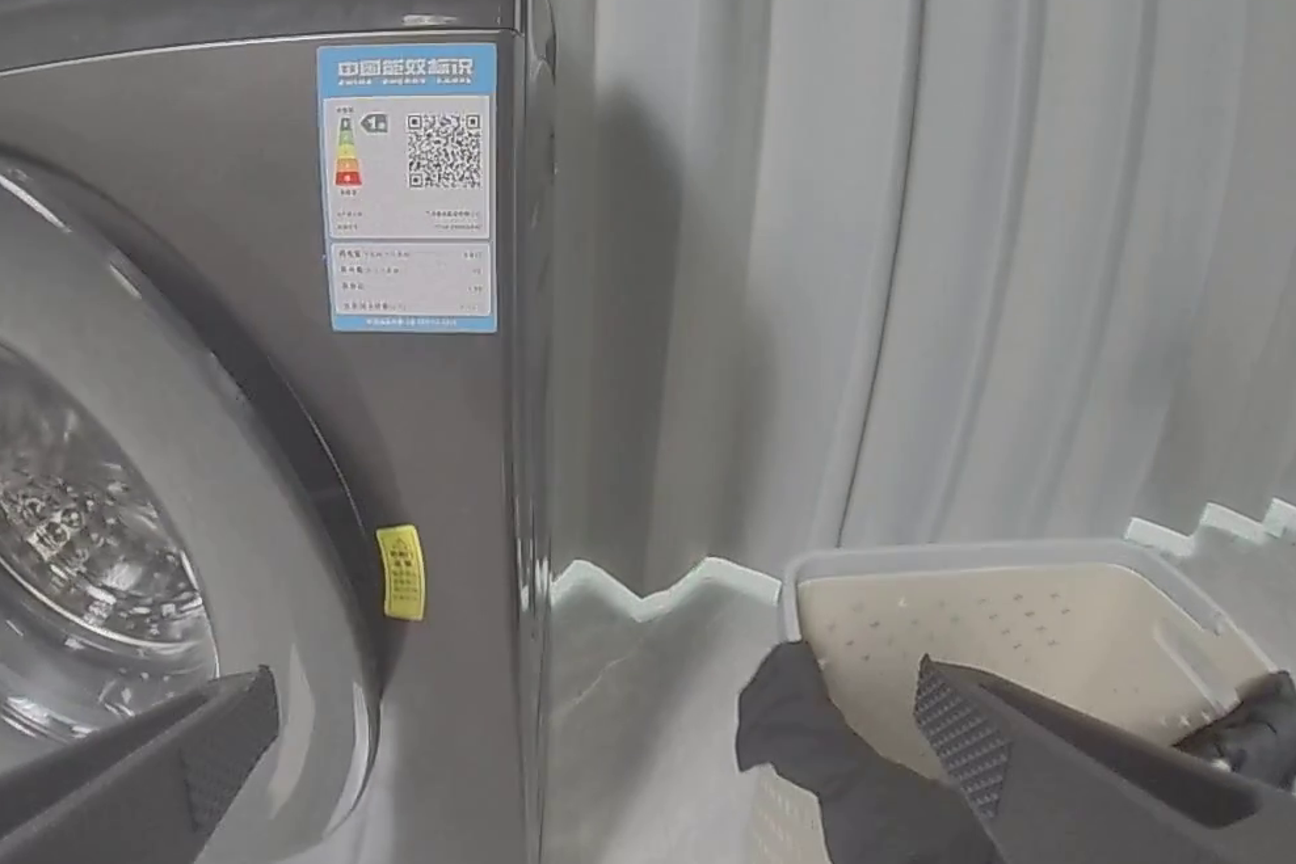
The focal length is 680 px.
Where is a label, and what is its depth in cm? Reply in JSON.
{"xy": [407, 189], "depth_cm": 24.9}
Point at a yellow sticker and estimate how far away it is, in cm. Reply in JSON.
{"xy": [399, 574], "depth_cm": 30.7}
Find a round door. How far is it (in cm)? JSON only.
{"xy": [20, 525], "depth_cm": 40.7}
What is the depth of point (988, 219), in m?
0.794
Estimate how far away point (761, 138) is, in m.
0.835
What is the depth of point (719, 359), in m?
0.872
